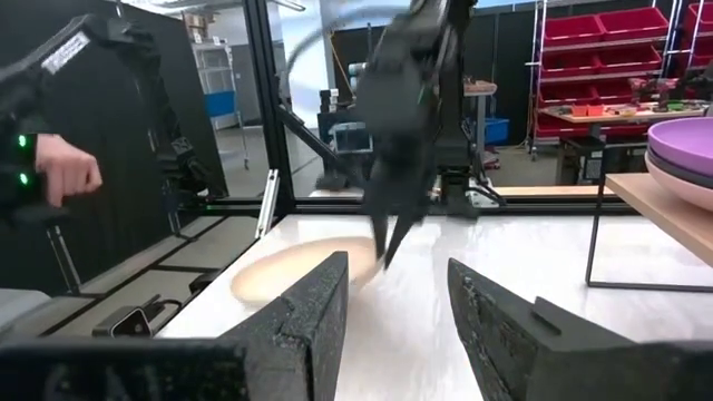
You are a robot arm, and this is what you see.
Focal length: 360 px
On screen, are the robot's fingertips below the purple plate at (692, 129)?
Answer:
Yes
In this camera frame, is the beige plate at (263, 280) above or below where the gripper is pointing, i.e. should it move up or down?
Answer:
Down
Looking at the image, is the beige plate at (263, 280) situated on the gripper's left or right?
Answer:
Left
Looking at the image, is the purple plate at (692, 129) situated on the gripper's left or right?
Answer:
Right
